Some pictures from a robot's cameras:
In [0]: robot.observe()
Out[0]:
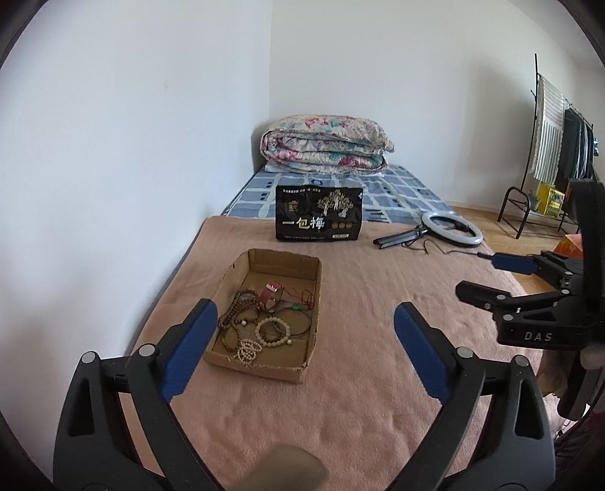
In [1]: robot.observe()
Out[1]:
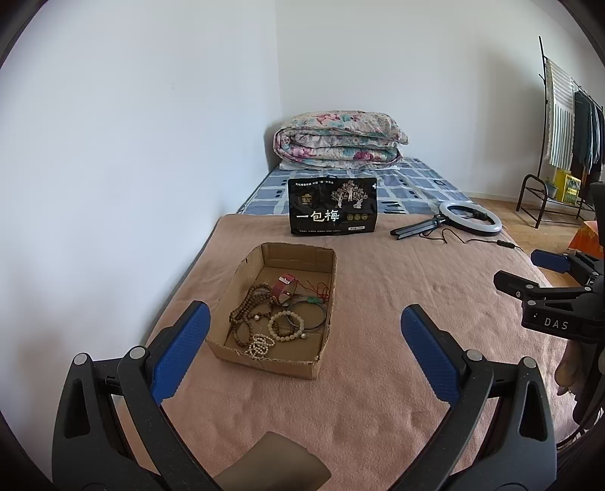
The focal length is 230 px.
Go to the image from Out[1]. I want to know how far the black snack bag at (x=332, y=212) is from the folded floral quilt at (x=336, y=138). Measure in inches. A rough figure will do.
The distance is about 29 inches.
